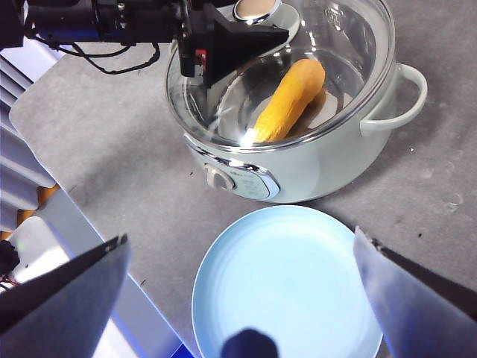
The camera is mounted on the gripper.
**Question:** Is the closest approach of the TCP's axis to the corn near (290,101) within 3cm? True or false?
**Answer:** false

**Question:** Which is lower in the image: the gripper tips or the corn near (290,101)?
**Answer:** The gripper tips are lower in the image.

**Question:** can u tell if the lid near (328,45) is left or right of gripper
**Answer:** I'm going with right.

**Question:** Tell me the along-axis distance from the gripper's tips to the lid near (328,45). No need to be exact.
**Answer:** 0.33m.

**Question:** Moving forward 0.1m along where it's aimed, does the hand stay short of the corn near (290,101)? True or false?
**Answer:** true

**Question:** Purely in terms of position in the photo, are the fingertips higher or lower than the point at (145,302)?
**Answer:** The fingertips are higher in the photo.

